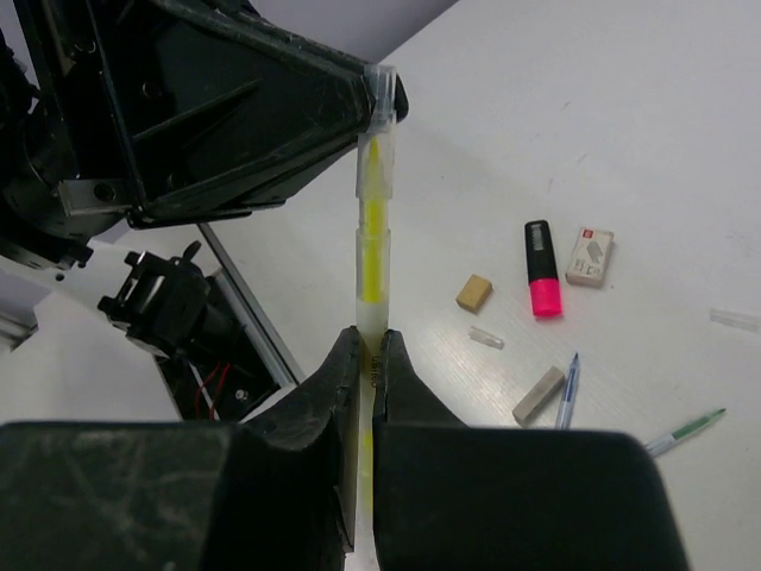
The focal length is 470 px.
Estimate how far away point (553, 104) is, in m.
0.560
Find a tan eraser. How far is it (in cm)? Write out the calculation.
Location: (477, 290)
Edge pixels: (464, 309), (484, 278)
Span in pixels = sqrt((484 - 464)^2 + (309 - 278)^2) = 37 px
Physical span: about 3.7 cm
Distance = focal length * physical span / span in pixels = 470 * 3.7 / 37 = 47.0 cm
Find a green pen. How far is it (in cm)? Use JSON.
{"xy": [664, 443], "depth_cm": 34.9}
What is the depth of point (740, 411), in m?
0.347
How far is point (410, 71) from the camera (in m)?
0.682
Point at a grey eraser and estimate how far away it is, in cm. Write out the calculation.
Location: (548, 386)
Edge pixels: (516, 420), (560, 372)
Span in pixels = sqrt((560 - 516)^2 + (420 - 372)^2) = 65 px
Physical span: about 5.5 cm
Distance = focal length * physical span / span in pixels = 470 * 5.5 / 65 = 39.8 cm
